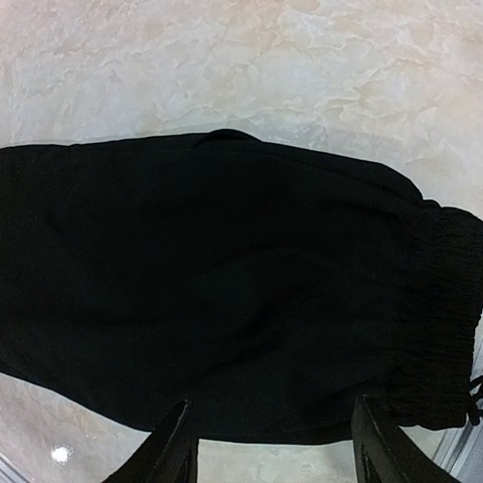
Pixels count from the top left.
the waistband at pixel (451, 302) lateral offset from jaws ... right: 4.0 inches
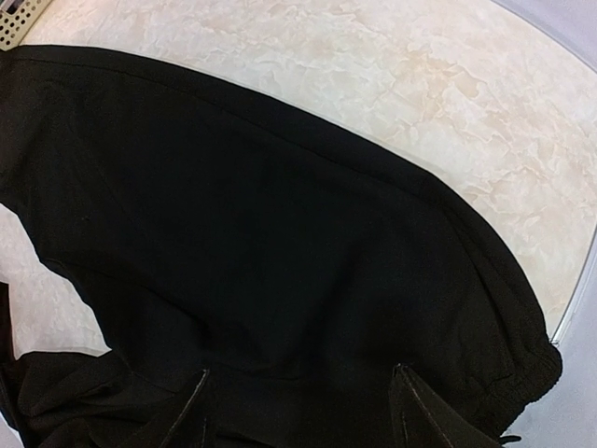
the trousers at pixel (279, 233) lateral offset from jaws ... left: 0.6 inches
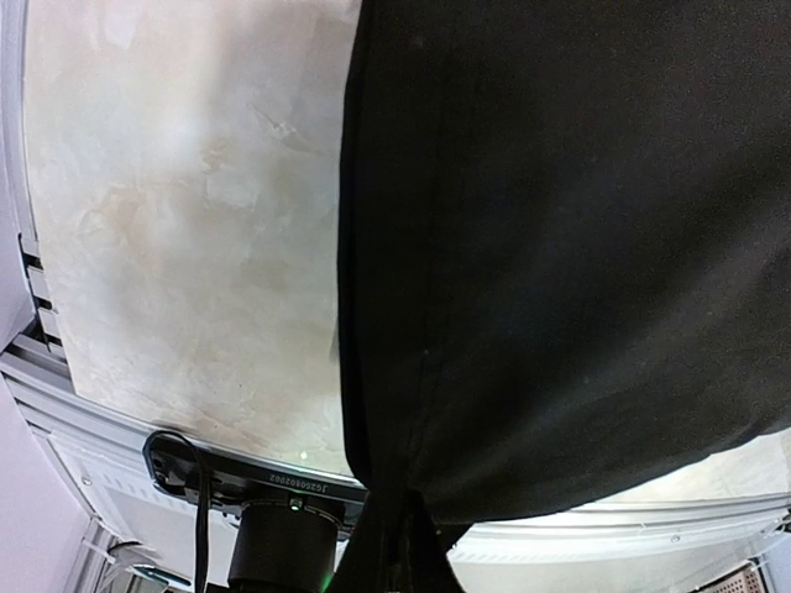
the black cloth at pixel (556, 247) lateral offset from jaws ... right: 2.1 inches
